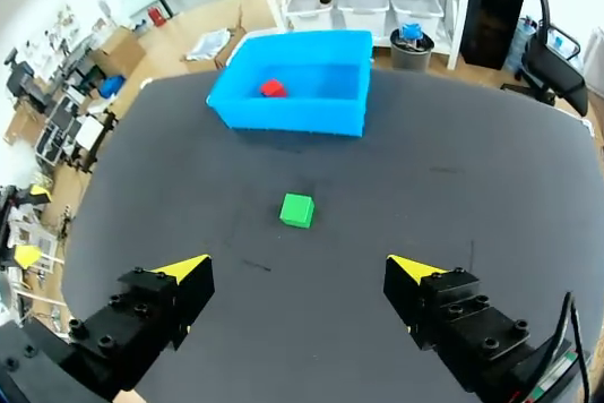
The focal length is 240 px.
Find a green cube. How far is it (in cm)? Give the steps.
Pixel: (298, 206)
Endpoints: (282, 207), (312, 213)
Size in the image = √((312 − 282)² + (213 − 207)²) = 31 px
True size ≈ 3.3 cm
Distance = focal length × true size ÷ size in the image = 240 × 3.3 ÷ 31 = 25.5 cm
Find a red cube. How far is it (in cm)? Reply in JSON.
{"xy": [273, 87], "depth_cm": 34.7}
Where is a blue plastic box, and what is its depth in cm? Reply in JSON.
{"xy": [320, 67], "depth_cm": 38.7}
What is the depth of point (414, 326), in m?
0.073
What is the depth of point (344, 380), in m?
0.186
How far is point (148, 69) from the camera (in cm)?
205.4
